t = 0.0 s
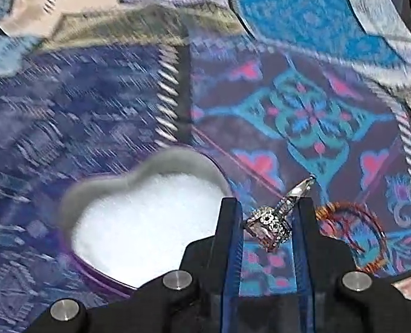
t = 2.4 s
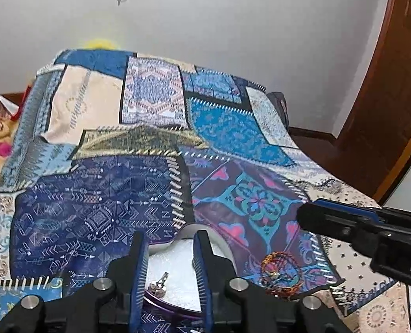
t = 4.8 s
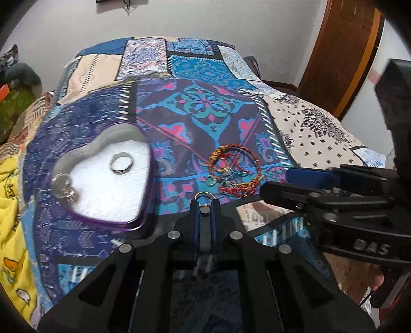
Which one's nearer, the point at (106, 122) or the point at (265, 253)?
The point at (265, 253)
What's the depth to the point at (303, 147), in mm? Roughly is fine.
201 millimeters
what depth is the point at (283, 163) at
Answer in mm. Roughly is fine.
195 millimeters
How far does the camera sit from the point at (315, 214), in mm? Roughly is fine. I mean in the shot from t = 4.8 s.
67 millimeters
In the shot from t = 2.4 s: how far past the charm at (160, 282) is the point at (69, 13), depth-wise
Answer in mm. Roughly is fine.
790 millimeters
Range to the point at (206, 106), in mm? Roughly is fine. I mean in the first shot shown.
277 millimeters
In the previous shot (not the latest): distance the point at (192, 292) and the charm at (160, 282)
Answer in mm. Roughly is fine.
29 millimeters
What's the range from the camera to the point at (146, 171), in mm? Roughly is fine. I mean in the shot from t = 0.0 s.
222 millimeters
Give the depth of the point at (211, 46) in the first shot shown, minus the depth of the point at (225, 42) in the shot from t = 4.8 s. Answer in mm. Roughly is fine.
-812 millimeters
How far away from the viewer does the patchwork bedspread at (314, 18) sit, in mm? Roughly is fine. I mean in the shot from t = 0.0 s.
546 millimeters
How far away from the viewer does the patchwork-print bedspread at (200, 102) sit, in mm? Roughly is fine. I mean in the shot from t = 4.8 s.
200 millimeters
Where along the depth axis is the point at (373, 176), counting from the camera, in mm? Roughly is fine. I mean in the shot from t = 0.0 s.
266 millimeters
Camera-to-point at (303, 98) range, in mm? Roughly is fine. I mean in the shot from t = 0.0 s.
295 millimeters
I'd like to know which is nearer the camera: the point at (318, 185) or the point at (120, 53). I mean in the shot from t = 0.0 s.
The point at (318, 185)
